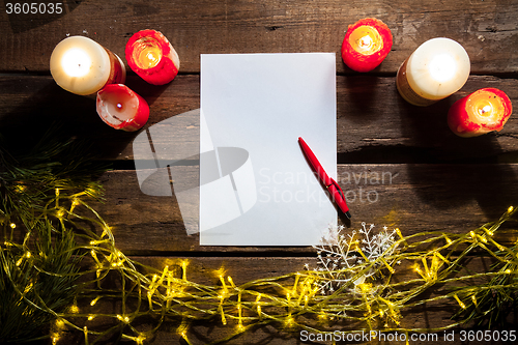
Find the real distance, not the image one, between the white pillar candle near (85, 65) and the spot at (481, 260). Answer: 641 mm
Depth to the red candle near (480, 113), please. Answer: 502 mm
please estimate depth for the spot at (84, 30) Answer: 565 mm
